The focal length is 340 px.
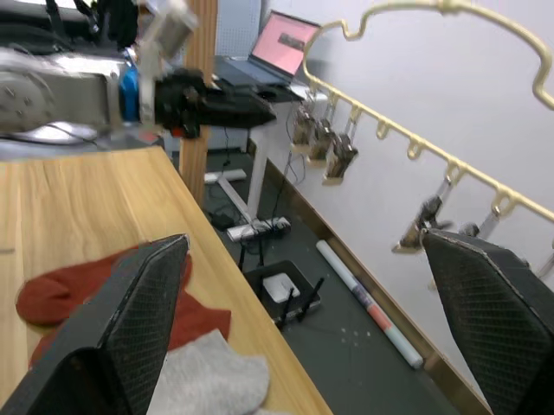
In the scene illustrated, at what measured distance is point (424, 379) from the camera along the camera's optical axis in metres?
1.035

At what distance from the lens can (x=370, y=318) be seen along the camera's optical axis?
1.184 m

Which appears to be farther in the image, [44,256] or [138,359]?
[44,256]

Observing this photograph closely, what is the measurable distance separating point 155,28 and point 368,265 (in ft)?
3.737

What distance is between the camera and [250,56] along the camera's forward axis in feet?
4.967

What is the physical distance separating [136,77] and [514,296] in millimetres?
339

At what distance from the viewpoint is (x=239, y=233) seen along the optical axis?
140.7 centimetres

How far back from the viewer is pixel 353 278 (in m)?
1.278

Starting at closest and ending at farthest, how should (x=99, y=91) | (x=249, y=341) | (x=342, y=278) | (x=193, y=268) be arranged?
(x=99, y=91), (x=249, y=341), (x=193, y=268), (x=342, y=278)

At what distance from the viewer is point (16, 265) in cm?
41.0

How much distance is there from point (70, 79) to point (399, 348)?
1.132 m

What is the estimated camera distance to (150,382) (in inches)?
2.96

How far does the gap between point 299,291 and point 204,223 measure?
2.384 ft

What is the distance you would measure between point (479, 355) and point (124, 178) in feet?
2.021

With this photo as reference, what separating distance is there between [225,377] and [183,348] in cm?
5.5

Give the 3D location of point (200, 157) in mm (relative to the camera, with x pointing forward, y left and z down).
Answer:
(646, 151, -91)

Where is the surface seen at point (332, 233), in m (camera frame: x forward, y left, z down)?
(1.417, -0.223, 0.115)

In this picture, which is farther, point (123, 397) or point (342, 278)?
point (342, 278)

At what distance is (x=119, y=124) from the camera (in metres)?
0.327

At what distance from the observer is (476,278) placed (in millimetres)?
80

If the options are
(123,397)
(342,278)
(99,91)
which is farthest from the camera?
(342,278)

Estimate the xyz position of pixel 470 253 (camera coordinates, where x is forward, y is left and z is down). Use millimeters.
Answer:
(83, -47, 12)

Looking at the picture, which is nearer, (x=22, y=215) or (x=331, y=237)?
(x=22, y=215)
